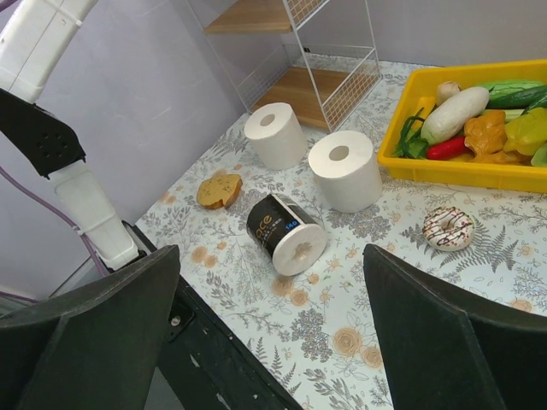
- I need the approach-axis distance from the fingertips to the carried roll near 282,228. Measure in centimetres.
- approximately 23.2 centimetres
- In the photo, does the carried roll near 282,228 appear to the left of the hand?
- no
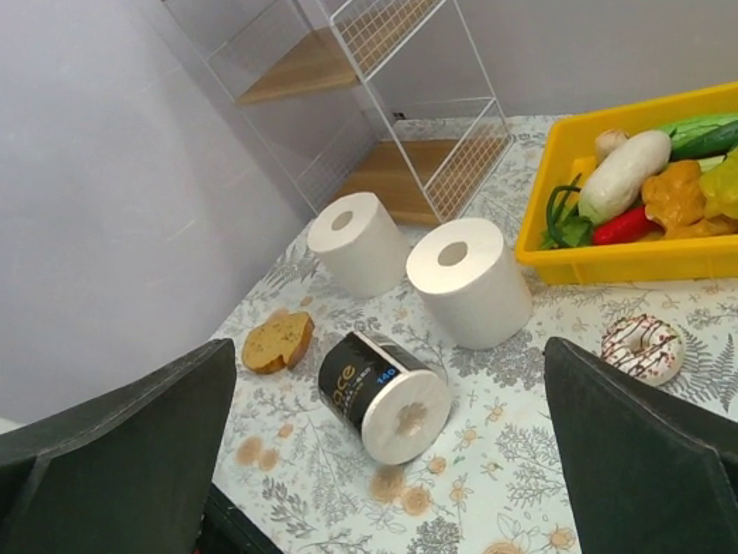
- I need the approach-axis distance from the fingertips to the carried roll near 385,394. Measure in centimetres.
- approximately 16.5 centimetres
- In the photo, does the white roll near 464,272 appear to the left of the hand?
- no
